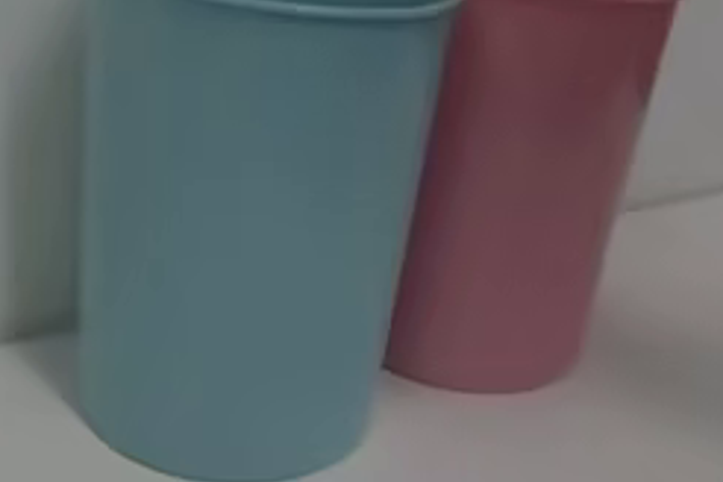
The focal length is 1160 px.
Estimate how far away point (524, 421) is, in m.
0.578
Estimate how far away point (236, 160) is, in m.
0.437
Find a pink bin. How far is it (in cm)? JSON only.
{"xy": [548, 86], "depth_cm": 52.5}
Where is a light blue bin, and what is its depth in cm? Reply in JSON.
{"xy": [254, 157], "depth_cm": 43.6}
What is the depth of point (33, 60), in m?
0.539
